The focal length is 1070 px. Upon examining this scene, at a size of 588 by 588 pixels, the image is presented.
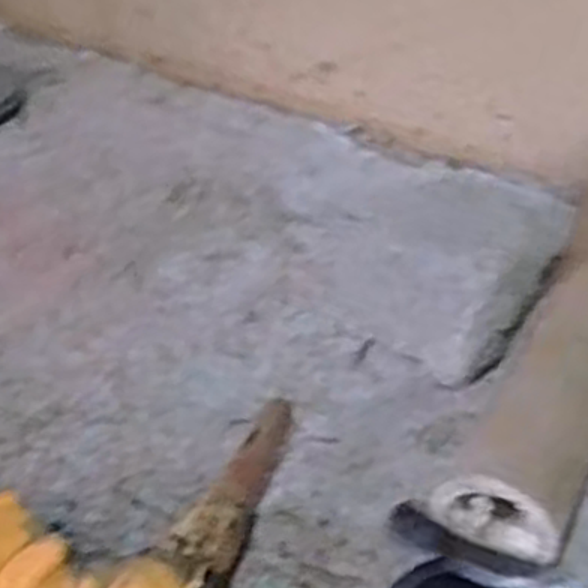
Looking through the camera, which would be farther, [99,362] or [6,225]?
[6,225]

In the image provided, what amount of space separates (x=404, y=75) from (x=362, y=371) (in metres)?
0.314

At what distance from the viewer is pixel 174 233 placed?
85.1 cm

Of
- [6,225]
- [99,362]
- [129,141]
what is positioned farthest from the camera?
[129,141]

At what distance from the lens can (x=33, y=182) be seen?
88.5 centimetres

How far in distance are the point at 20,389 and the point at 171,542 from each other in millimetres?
211

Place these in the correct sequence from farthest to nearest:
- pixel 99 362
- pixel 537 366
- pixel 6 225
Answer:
1. pixel 6 225
2. pixel 99 362
3. pixel 537 366

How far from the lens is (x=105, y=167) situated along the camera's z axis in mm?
915

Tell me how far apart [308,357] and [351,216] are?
166 mm

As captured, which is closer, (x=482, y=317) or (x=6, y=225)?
(x=482, y=317)

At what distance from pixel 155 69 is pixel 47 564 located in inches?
24.09

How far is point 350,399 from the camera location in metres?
0.715

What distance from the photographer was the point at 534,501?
0.569 m

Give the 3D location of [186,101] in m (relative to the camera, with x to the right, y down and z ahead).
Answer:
(-0.101, -0.176, 1.010)

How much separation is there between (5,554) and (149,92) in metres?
0.575

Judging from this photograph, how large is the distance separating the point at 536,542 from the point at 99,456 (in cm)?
26.8

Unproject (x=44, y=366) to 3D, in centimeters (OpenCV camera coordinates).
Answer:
(-17.3, 5.0, 72.5)

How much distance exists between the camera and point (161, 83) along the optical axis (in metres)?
1.032

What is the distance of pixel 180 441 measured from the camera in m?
0.678

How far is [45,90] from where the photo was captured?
1003 millimetres

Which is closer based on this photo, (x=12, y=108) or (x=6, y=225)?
(x=6, y=225)

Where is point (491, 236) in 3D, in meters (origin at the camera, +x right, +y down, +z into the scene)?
(0.123, -0.035, 0.698)

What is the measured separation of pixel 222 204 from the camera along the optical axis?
2.894 ft
